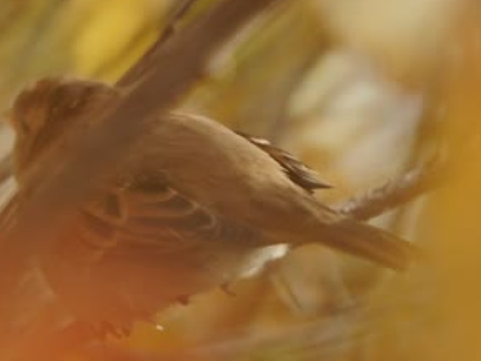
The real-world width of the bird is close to 7.0cm.
